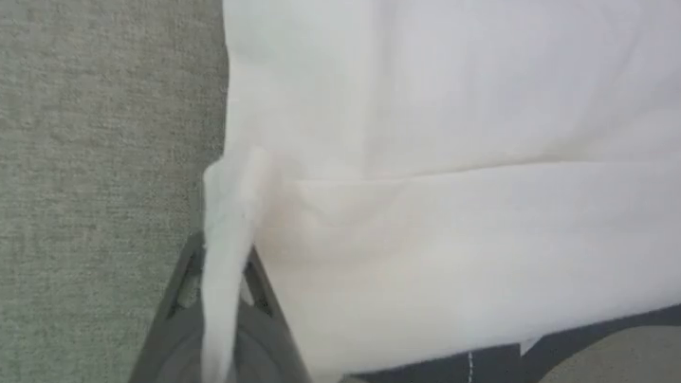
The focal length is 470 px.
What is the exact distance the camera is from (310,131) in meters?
0.128

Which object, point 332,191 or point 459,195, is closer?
point 332,191

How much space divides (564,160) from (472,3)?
0.195ft

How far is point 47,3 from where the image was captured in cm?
11.4

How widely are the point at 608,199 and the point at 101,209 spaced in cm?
16.3

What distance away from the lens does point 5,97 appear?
105mm

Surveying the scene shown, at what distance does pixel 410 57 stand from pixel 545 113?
2.04 inches

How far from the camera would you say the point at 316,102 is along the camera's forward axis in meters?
0.129

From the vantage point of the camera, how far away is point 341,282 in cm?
13.3

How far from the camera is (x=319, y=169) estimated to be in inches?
4.99

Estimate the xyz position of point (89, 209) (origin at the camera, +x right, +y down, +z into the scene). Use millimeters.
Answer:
(-66, 5, 114)

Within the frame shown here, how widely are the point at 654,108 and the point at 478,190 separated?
0.285ft

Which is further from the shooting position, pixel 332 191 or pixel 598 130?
pixel 598 130

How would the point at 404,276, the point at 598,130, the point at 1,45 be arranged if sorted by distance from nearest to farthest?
1. the point at 1,45
2. the point at 404,276
3. the point at 598,130

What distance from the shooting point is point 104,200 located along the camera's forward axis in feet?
0.381

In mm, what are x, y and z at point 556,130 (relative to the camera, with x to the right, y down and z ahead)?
(68, -20, 165)

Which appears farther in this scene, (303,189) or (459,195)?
(459,195)

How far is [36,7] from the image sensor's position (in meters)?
0.112

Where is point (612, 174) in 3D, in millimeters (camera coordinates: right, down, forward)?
(89, -6, 175)

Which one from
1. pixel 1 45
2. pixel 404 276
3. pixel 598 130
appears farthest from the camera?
pixel 598 130

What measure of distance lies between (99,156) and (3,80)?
0.032 meters

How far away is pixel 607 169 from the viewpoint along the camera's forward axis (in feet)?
0.573
